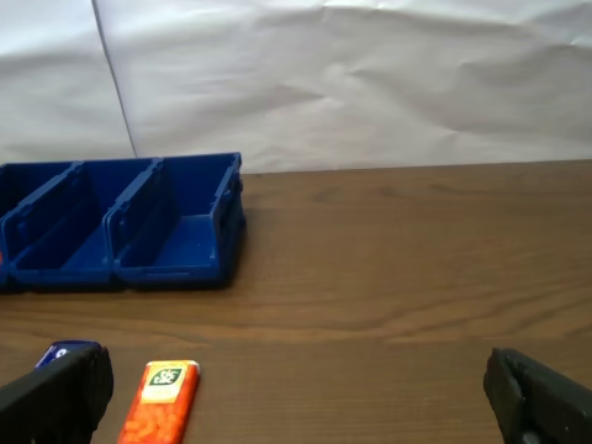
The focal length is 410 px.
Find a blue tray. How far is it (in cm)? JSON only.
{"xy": [133, 221], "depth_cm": 38.9}
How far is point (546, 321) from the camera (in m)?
0.33
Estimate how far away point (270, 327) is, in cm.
33.7
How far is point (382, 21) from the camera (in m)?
0.50
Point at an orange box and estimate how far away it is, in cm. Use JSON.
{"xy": [154, 424], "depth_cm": 25.0}
